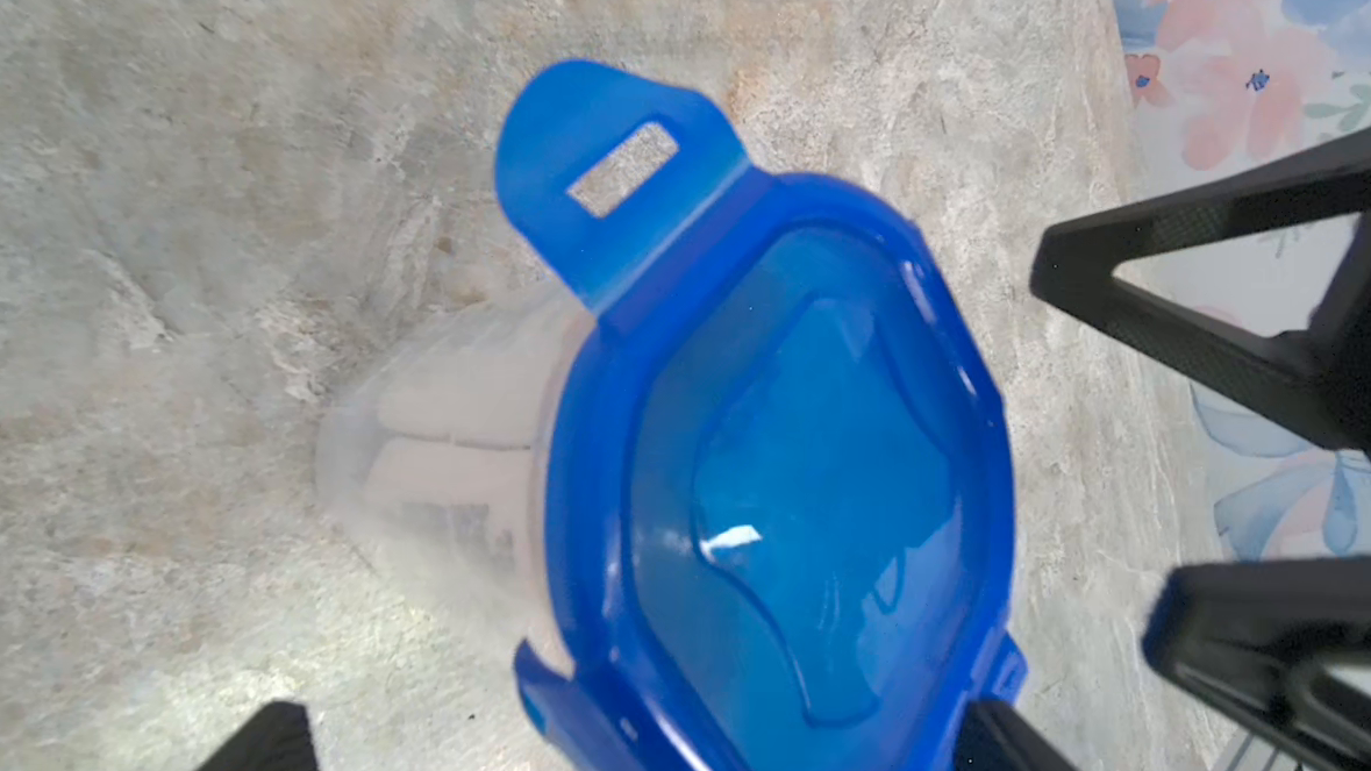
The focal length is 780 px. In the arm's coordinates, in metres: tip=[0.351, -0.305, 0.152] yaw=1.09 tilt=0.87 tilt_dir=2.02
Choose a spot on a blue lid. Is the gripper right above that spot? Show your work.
Blue lid: at (706, 730)
Going straight down, the gripper lands at: (641, 727)
Error right in the image ≈ 0.002 m
Error up in the image ≈ 0.002 m
Image right, in the arm's axes = (cos(yaw), sin(yaw)) = (cos(1.09), sin(1.09)) = (0.462, 0.887)
Image up, in the arm's axes = (-sin(yaw), cos(yaw)) = (-0.887, 0.462)
Move = error right × image right + error up × image up = 0.002 × (0.462, 0.887) + 0.002 × (-0.887, 0.462) = (-0.001, 0.003) m
Target = tip + move = (0.351, -0.305) + (-0.001, 0.003) = (0.350, -0.302) m
Length of the move = √((-0.001)² + 0.003²) = 0.003 m
Lined up (within 0.02 m)? 0.003 < 0.02, so yes
